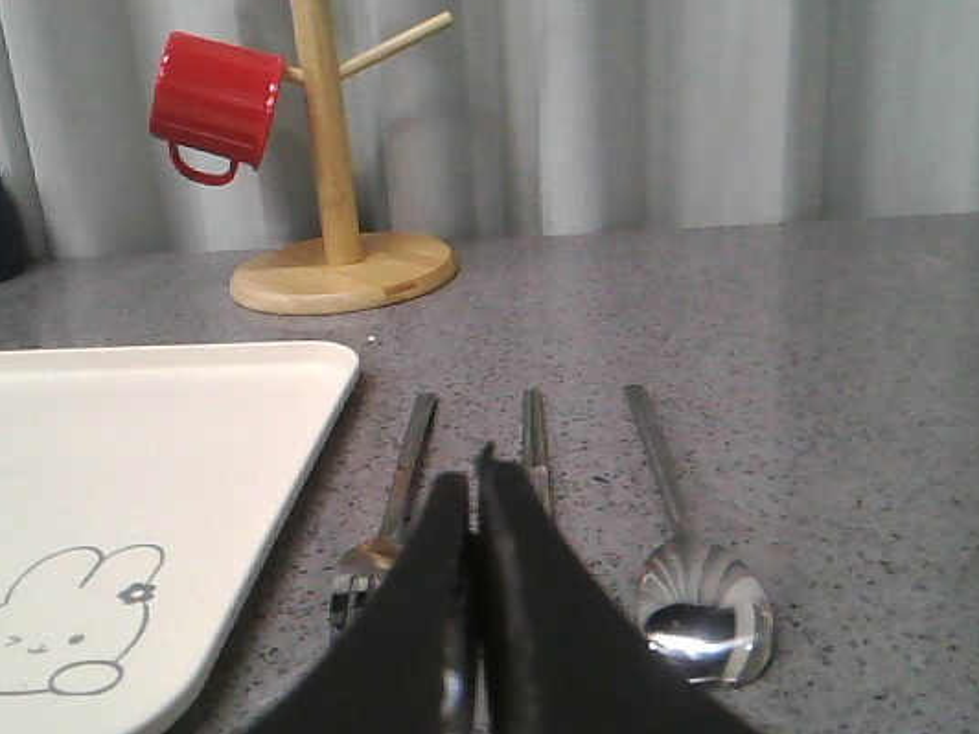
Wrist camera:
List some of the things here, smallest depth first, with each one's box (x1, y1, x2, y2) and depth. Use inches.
metal spoon: [624, 384, 773, 686]; 9.9 in
metal fork: [329, 392, 436, 638]; 10.7 in
red mug: [149, 31, 285, 186]; 20.8 in

